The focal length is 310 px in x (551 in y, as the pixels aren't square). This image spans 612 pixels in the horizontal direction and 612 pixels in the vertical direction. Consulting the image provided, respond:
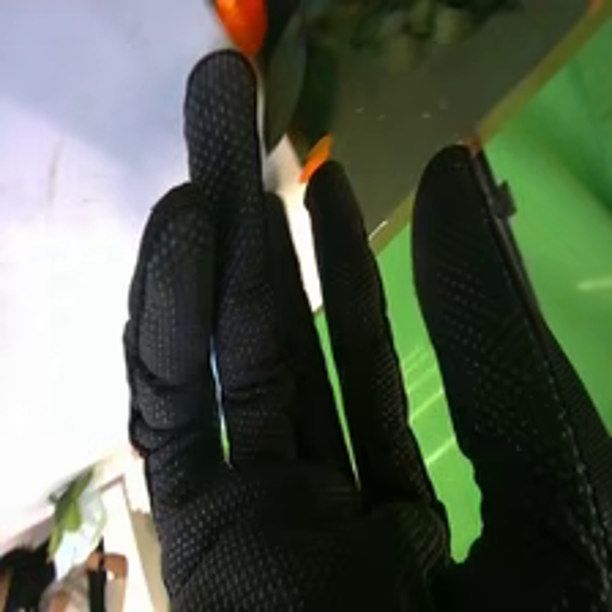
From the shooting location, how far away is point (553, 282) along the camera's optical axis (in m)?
1.087

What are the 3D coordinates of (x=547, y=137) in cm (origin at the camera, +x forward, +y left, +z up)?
(109.6, -85.6, 33.5)

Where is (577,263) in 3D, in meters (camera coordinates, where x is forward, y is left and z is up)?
(1.075, -0.945, 0.080)

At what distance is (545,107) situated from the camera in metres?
1.100

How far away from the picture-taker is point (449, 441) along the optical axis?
1209mm

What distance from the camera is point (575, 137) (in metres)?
1.083

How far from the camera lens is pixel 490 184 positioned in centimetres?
45.5

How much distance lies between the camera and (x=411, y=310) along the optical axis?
1233 mm

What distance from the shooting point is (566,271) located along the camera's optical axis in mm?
1080

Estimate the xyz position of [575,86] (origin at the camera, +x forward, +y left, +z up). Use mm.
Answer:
(1085, -943, 434)

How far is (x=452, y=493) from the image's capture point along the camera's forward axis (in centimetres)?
120.9

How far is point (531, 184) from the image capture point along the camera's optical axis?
3.607 feet
